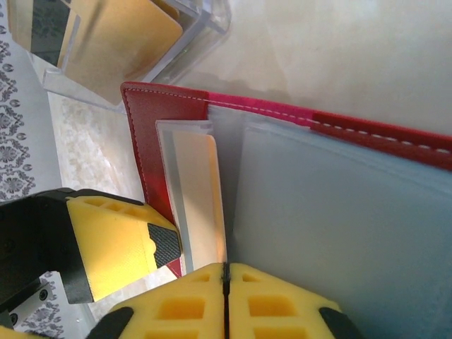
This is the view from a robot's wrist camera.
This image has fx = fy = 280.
[request] What's the camera depth reading for the red cover near x=150, y=102?
[reply] The red cover near x=150, y=102 sits about 12.6 cm away.
[request] Q: in the gripper frame, how should the end effector translate to align with the red cover near x=150, y=102?
[reply] Needs 3.5 cm to the left and 4.6 cm up to point at the red cover near x=150, y=102.
